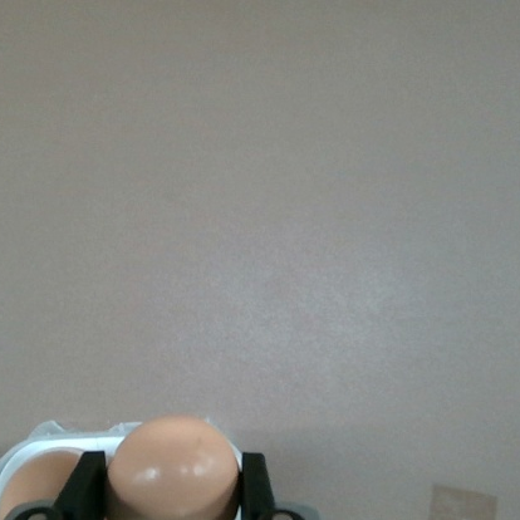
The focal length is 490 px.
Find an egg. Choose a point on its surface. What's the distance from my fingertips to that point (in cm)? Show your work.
Where the fingertips would meet: at (175, 480), depth ≈ 16.4 cm
Egg: at (172, 471), depth ≈ 13.5 cm
Forward = object depth - fingertip depth = 13.5 - 16.4 = -2.9 cm
Right of the fingertips ≈ 0.1 cm
Down from the fingertips ≈ -1.3 cm
Total distance = sqrt(forward^2 + right^2 + down^2) = sqrt((-2.9)^2 + 0.1^2 + (-1.3)^2) = 3.2 cm
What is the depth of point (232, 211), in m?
0.24
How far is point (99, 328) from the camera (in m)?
0.23
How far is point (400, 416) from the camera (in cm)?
22.5
